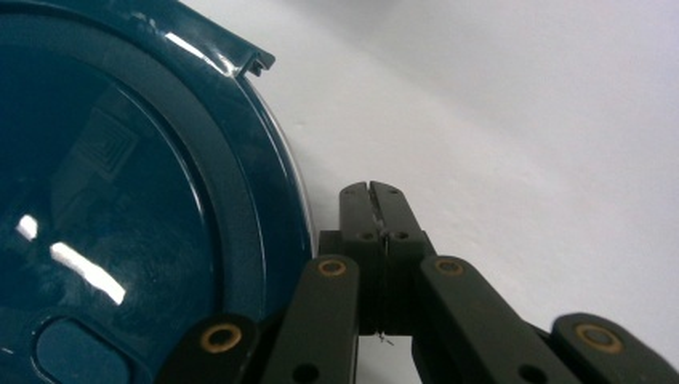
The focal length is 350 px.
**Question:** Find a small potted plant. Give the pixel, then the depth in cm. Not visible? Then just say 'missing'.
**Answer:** missing

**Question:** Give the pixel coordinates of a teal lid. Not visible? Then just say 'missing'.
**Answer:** (136, 184)

